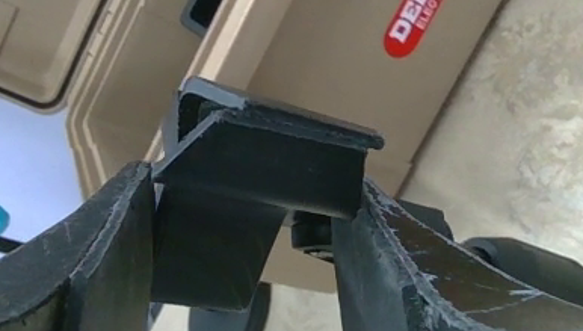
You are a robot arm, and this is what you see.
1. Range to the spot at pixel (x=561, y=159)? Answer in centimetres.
35.4
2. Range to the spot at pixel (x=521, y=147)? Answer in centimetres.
37.6
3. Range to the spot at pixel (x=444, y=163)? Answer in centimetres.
42.1
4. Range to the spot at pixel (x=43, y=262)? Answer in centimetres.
8.9
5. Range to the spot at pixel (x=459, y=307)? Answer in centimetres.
7.4
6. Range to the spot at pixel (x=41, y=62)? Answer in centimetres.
55.7
